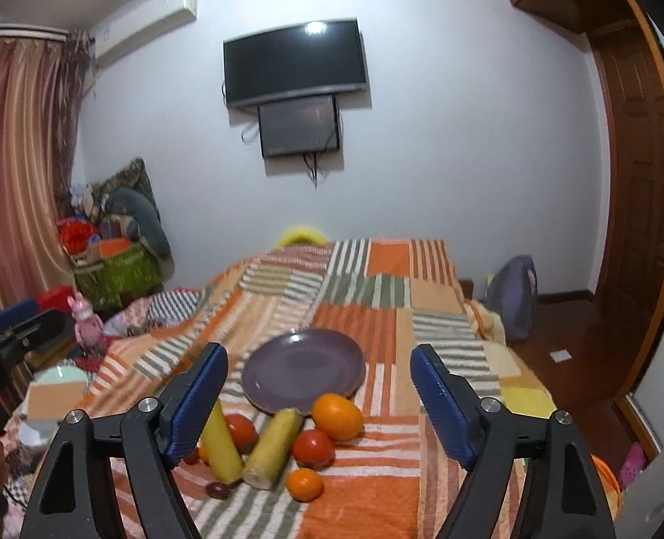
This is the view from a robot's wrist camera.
What's the range from the camera to the point at (422, 119)? No need to be exact.

49 in

What's the range from the camera to the empty purple plate @ (304, 369)? No need to be exact.

17 in

What's the range from the camera to the point at (533, 120)? No need to be exact.

46 in

What's the range from the camera to the backpack @ (514, 301)? No need to be exact.

49 in

What's the range from the camera to the patchwork blanket @ (371, 512)? No need to be exact.

8 in

What's the range from the camera to the point at (221, 136)? No need to be exact.

53 in

Using depth, how far is the empty purple plate @ (304, 369) from the point at (387, 498)? No need to be exact.

10 in

